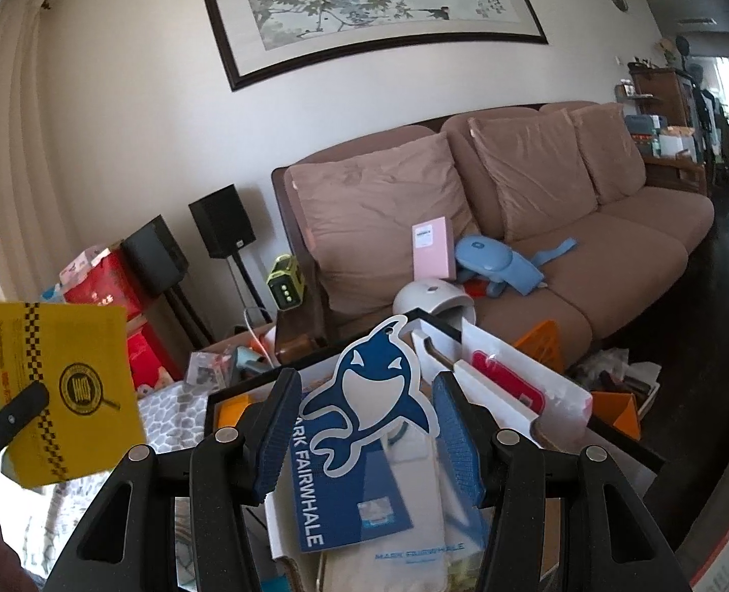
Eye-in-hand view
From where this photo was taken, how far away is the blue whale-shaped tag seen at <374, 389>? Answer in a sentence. From the lens, the blue whale-shaped tag seen at <374, 389> is about 12.4 cm away.
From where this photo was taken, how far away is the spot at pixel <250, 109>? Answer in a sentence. From the lens, the spot at pixel <250, 109> is about 99.1 cm away.
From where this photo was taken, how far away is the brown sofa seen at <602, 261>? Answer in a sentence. From the lens, the brown sofa seen at <602, 261> is about 72.5 cm away.
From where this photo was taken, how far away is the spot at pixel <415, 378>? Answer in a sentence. From the lens, the spot at pixel <415, 378> is about 12.5 cm away.
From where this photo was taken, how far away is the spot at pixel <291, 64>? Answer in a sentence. From the lens, the spot at pixel <291, 64> is about 96.0 cm away.
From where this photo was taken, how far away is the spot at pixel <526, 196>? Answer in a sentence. From the lens, the spot at pixel <526, 196> is about 100.0 cm away.
